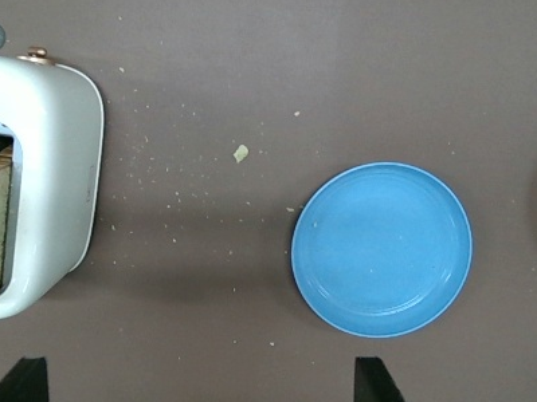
Side to side, the width of the blue plate at pixel (381,248) is about 0.200 m.
When the blue plate at pixel (381,248) and the white toaster at pixel (50,153) are compared by distance to the camera, the closer is the white toaster.
